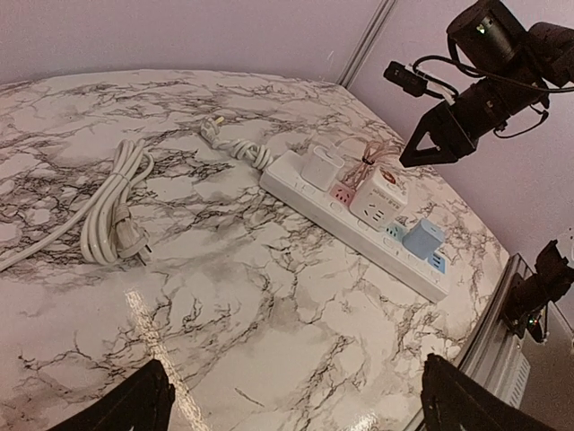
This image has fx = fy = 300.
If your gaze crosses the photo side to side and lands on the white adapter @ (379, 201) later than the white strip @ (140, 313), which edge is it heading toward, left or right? right
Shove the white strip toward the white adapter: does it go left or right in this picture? right
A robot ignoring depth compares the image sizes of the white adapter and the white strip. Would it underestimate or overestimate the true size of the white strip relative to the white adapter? overestimate
